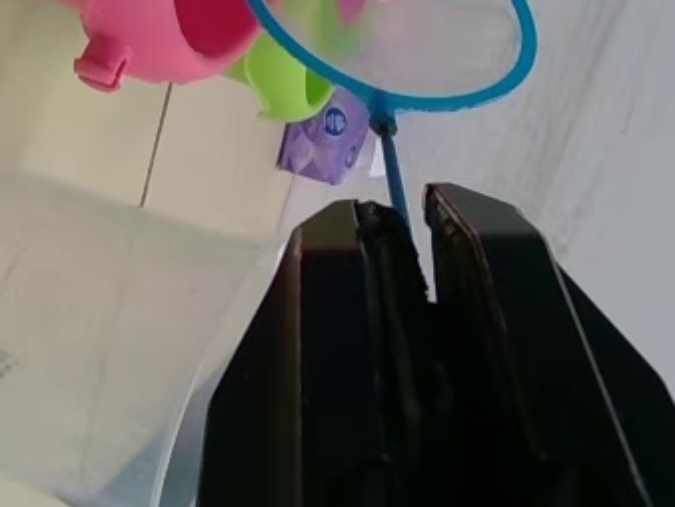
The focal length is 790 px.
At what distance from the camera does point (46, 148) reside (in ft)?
0.951

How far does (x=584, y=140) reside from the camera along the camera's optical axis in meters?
0.729

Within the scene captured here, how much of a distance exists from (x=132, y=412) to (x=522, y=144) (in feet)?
1.986

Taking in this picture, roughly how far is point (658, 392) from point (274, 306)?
0.034m

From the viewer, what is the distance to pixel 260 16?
146 millimetres

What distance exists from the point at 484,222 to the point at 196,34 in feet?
0.453

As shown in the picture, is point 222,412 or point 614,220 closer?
point 222,412

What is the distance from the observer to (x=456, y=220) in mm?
79

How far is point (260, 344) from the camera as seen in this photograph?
2.74 inches

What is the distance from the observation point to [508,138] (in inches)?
29.25

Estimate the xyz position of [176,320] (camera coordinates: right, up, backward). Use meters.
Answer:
(-0.041, -0.017, -0.202)

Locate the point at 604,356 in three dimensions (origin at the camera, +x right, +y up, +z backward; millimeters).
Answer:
(22, -9, -67)

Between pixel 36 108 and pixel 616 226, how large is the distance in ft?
1.963

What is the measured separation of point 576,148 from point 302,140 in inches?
10.63

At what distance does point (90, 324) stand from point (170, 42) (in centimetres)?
8.1

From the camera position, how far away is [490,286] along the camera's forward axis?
6.9 cm

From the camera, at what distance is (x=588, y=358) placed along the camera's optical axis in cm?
6.6

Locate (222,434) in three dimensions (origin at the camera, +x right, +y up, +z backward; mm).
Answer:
(-10, -15, -66)

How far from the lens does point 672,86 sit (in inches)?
27.52
